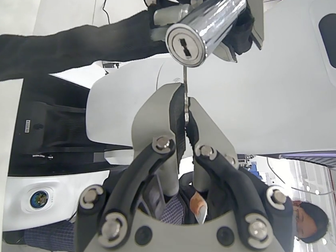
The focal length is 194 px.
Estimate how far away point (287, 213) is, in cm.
6.6
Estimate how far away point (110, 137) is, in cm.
38.5
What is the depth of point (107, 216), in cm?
6.0
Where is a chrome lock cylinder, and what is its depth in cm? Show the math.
Position in the image: (210, 23)
Endpoints: (195, 8), (220, 42)
Apparent size = √((220 - 195)² + (42 - 8)²) = 42 px
True size ≈ 1.8 cm
Depth = focal length · true size / apparent size = 194 · 1.8 / 42 = 8.3 cm
